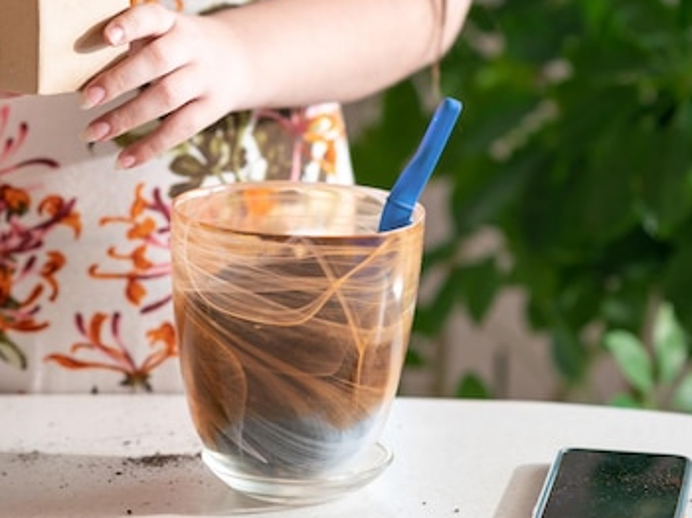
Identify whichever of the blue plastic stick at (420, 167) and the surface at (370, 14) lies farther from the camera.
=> The surface at (370, 14)
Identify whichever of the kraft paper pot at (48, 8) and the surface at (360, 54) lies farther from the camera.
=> The surface at (360, 54)
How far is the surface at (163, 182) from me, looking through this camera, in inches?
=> 66.9 in
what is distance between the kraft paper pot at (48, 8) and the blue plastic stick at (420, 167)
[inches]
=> 8.5 in
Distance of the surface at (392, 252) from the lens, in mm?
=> 1392 mm
